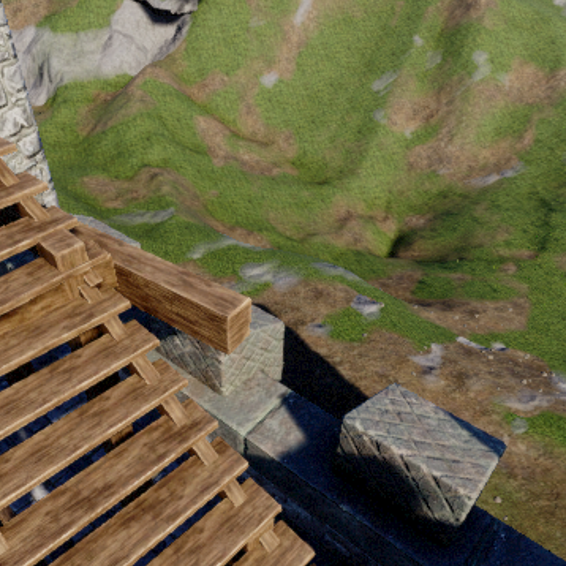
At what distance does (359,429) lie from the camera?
15.9 ft

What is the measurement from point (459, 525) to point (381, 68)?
184 feet

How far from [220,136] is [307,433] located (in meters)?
45.4

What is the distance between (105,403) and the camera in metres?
3.51

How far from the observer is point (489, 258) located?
38.2 m

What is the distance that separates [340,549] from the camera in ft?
18.5

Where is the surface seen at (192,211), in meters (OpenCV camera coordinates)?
(-6.89, -5.09, 37.74)

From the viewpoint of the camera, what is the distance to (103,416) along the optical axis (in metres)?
3.42

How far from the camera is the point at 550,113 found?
49.4 meters

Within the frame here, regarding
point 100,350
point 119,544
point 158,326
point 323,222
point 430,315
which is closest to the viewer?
point 119,544

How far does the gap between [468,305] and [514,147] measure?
22617 mm

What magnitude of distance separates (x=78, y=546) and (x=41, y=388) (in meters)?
1.07

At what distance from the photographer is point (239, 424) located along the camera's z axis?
5985 mm

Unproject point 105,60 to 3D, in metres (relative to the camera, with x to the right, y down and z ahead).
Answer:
(-17.94, -21.74, 51.60)

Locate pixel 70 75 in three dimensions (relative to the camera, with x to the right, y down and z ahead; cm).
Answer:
(-2099, -1996, 5026)

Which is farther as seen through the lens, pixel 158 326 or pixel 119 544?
pixel 158 326

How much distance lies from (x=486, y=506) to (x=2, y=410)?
19.4m

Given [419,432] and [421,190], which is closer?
[419,432]

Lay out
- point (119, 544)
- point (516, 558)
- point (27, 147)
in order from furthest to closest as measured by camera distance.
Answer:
point (27, 147) > point (516, 558) > point (119, 544)

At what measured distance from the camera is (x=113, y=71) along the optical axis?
51.5 metres

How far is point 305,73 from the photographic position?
54964mm

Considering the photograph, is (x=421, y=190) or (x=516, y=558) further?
(x=421, y=190)

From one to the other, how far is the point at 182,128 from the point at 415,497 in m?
45.9
